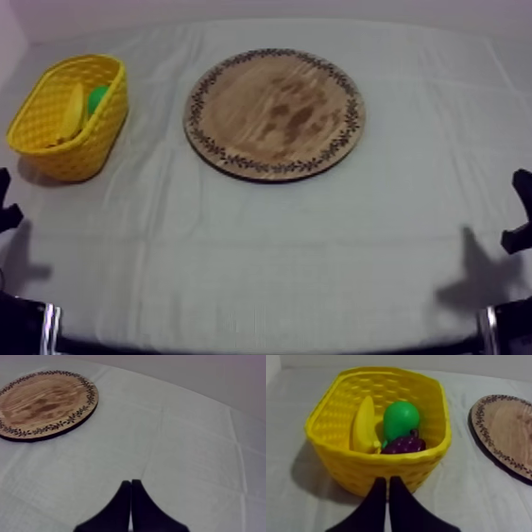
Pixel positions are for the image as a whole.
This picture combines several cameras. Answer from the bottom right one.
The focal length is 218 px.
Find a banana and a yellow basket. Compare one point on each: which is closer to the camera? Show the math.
Banana: pixel (364, 426), depth ≈ 35.5 cm
Yellow basket: pixel (362, 469), depth ≈ 23.3 cm
Compare the depths: 23.3 < 35.5
Closer: yellow basket
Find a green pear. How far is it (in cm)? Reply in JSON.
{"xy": [402, 419], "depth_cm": 36.5}
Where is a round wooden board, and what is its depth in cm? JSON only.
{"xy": [526, 438], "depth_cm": 40.0}
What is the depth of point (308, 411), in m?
0.48
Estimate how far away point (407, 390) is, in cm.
40.3
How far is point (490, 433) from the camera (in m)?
0.41
